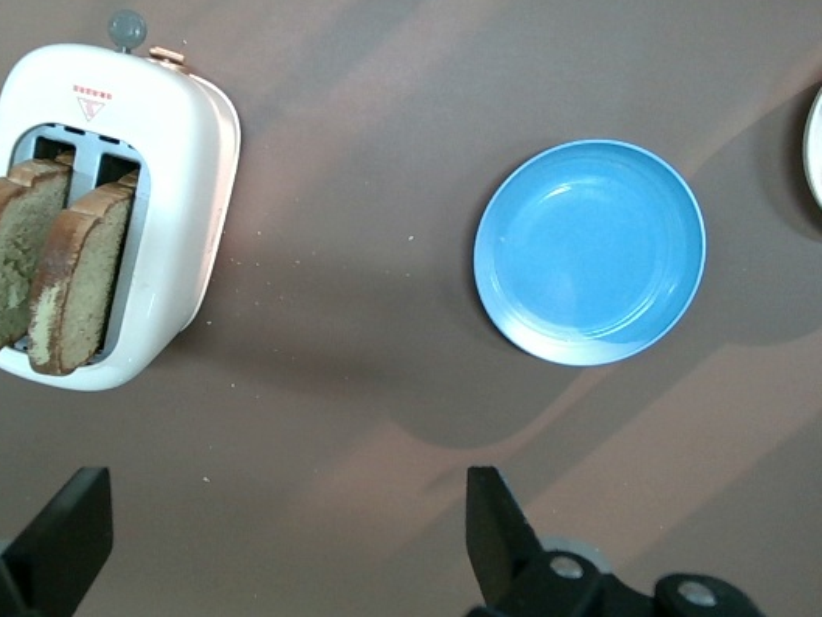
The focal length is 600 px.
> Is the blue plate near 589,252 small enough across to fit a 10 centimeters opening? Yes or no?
no
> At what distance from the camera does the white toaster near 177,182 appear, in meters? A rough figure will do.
Around 0.38 meters.
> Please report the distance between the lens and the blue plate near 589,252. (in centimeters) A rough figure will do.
About 54 centimeters.
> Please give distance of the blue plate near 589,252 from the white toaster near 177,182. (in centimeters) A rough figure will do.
Straight line: 37 centimeters.
